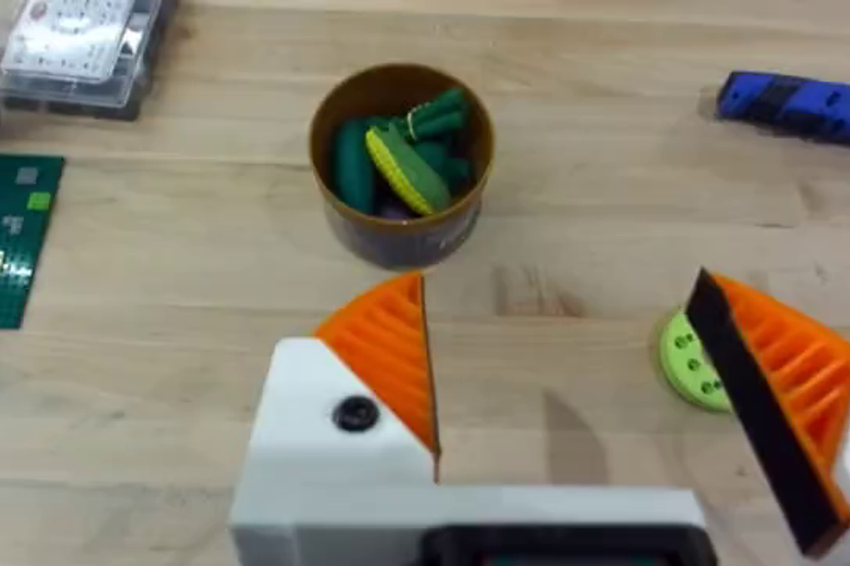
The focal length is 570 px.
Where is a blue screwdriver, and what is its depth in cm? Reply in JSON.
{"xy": [841, 112], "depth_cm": 51.3}
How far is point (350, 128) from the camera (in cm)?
46.2
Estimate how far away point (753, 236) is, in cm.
55.4
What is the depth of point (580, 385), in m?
0.526
